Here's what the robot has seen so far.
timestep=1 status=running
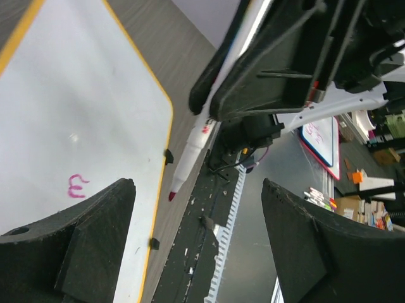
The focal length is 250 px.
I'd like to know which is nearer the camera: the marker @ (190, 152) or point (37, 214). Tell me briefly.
The marker @ (190, 152) is in front.
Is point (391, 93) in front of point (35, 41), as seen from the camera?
no
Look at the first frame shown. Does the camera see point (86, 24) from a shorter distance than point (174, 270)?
yes
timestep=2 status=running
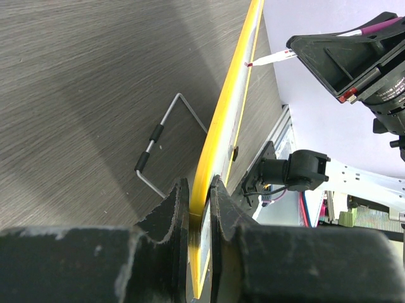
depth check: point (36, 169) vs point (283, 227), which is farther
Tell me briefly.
Point (36, 169) is further.
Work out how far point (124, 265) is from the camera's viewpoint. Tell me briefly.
Somewhere near 3.1 cm.
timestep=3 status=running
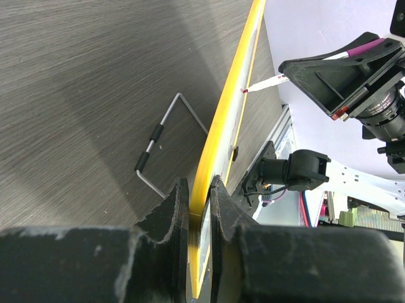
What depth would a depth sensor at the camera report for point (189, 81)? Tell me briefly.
Estimated at 39.5 cm.
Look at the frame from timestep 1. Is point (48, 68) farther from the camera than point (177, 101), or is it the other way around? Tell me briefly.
My answer is point (177, 101).
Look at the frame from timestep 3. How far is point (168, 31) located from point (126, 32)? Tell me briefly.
It's about 7.7 cm.
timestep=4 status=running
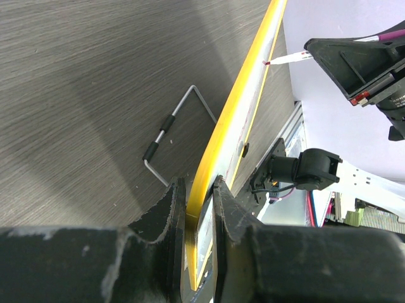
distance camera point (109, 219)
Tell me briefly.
Approximately 27.5 cm.
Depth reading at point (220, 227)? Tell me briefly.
7.9 cm.
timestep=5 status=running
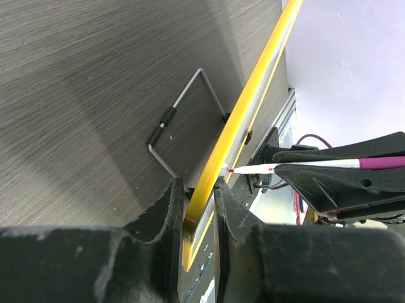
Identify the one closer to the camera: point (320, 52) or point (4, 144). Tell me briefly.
The nearer one is point (4, 144).
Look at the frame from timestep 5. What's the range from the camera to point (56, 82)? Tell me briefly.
Roughly 20.0 cm from the viewpoint.
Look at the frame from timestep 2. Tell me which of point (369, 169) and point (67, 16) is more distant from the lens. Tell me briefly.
Point (369, 169) sits farther back.
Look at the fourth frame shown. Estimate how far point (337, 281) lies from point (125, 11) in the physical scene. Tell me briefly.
Approximately 31.6 cm.
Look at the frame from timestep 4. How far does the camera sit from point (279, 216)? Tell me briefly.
The depth is 69.3 cm.
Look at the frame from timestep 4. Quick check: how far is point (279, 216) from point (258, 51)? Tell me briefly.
Best guess: 61.8 cm.
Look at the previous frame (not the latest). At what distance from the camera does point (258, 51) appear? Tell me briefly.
Point (258, 51) sits about 15.3 cm away.
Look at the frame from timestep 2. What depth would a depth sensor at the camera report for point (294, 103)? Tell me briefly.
The camera is 78.4 cm from point (294, 103).
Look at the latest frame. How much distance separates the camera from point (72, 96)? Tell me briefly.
It's 21.2 cm away.
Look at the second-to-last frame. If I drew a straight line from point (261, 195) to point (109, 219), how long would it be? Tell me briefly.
Around 38.8 cm, point to point.
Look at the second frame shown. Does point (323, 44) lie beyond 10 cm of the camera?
yes
